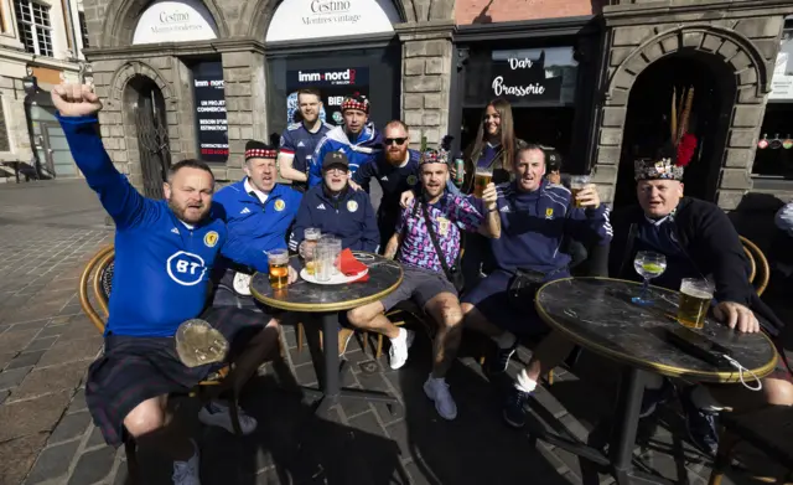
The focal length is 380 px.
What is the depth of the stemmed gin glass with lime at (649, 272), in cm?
224.8
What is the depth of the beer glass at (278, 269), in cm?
237.3
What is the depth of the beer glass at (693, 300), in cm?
190.6
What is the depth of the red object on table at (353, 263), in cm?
259.4
